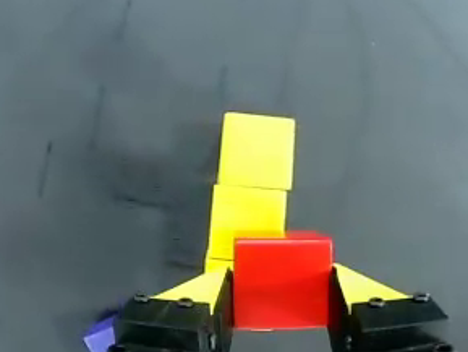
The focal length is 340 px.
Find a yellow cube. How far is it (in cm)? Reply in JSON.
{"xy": [258, 141], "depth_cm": 14.4}
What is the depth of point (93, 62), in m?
0.22
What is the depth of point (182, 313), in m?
0.07
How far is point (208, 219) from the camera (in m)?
0.22
